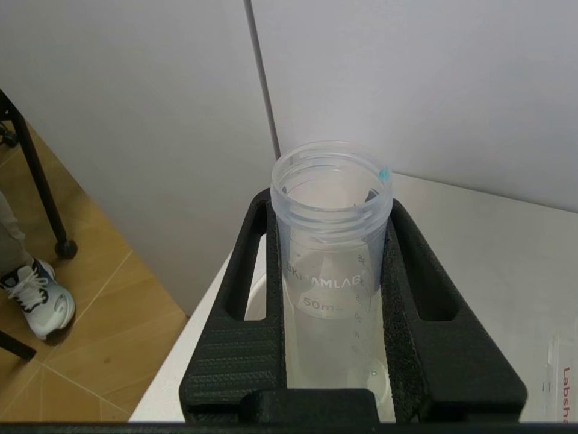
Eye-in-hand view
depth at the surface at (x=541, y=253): 0.246 metres.
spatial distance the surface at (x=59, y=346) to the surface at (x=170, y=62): 1.118 metres.
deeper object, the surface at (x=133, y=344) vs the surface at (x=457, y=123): The surface at (x=133, y=344).
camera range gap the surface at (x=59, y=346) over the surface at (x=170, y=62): 0.818 metres.
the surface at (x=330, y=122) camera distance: 0.289 metres.
